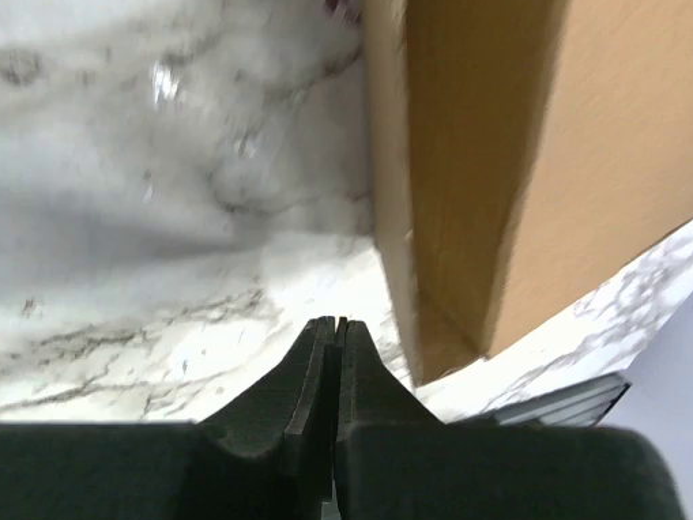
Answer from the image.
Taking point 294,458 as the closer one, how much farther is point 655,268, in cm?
36.1
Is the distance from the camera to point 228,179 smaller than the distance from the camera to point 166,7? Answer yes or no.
No
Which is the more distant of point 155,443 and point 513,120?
point 513,120
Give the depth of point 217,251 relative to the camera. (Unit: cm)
15.6
